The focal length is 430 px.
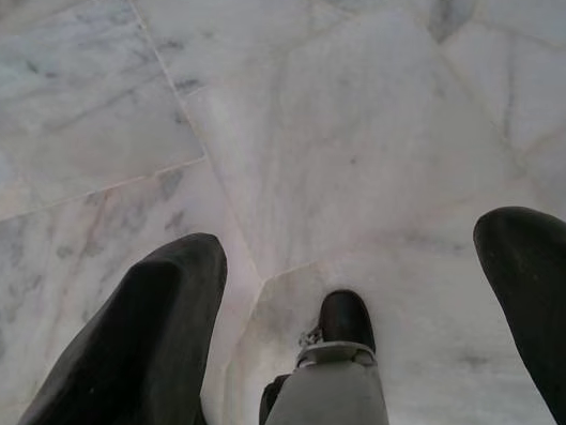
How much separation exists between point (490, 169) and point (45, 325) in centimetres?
75.2

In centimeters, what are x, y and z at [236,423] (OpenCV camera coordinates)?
(-7.1, 32.3, 65.4)

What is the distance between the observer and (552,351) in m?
0.073

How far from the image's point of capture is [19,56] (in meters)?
0.769

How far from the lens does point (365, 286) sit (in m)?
0.632

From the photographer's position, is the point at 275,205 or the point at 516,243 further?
the point at 275,205

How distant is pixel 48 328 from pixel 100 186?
0.831ft

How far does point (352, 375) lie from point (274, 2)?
1.960 ft

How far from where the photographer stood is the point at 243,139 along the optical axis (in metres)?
0.678

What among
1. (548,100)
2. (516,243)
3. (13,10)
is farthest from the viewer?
(13,10)

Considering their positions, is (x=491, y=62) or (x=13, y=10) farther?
(x=13, y=10)

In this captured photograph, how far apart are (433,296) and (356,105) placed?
0.304 metres

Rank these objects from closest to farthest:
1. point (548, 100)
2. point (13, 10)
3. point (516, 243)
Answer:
point (516, 243) → point (548, 100) → point (13, 10)

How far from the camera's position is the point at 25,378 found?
72.8cm

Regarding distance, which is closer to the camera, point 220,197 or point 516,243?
point 516,243

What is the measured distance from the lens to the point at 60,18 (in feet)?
2.472

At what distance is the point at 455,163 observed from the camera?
62.3cm

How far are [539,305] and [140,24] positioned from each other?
775 millimetres

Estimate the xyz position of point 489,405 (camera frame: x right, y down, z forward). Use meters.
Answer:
(0.290, 0.271, 0.592)

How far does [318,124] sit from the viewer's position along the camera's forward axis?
0.659 meters

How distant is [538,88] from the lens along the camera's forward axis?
60.8cm

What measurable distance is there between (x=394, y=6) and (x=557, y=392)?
2.220 ft

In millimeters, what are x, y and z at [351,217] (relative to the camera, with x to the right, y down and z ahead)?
(102, 8, 642)
